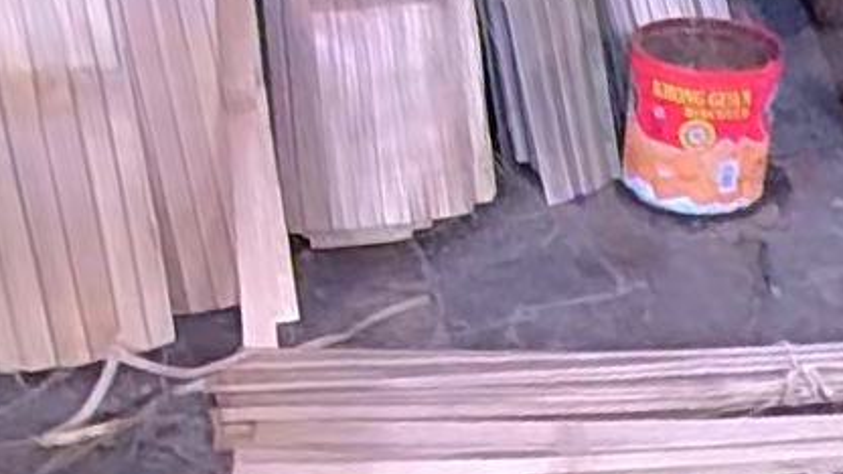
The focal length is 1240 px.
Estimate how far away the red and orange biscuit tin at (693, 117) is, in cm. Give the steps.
Edges: (701, 17), (701, 215)
Real size ≈ 19.8 cm
Size in the image = 215 − 17 = 198 px
Distance from the camera = focal length × real size ÷ size in the image = 1240 × 19.8 ÷ 198 = 124.0 cm
